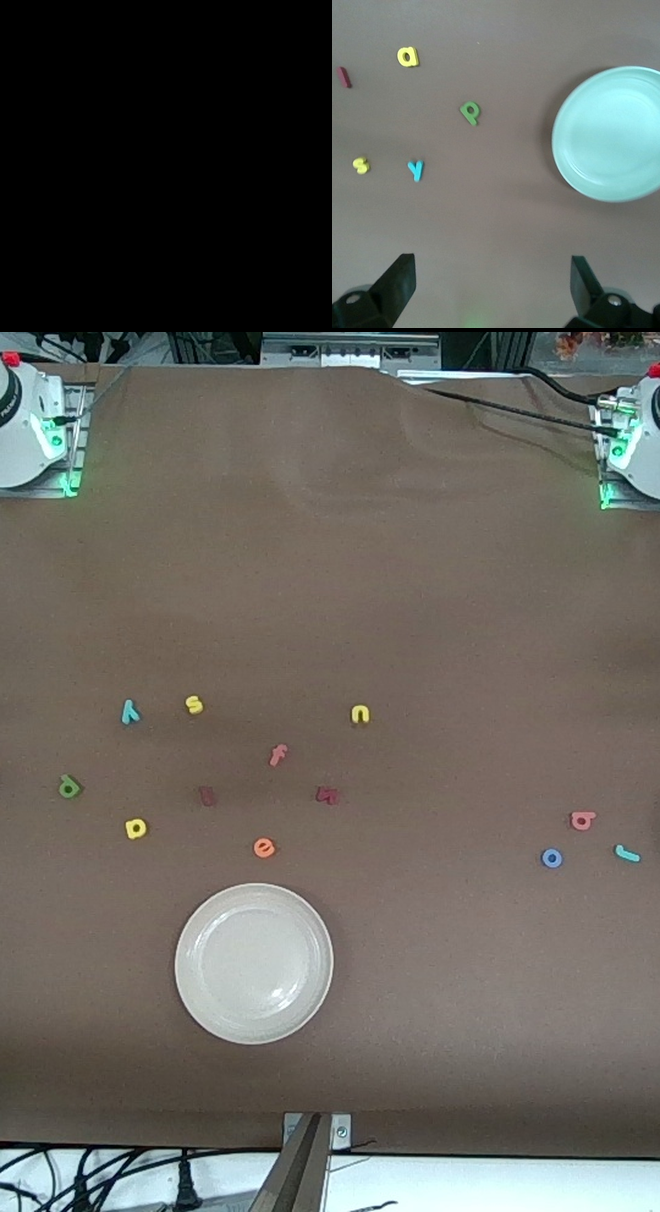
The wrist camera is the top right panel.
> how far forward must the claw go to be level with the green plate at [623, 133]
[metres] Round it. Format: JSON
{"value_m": 0.24}
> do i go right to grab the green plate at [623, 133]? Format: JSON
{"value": true}
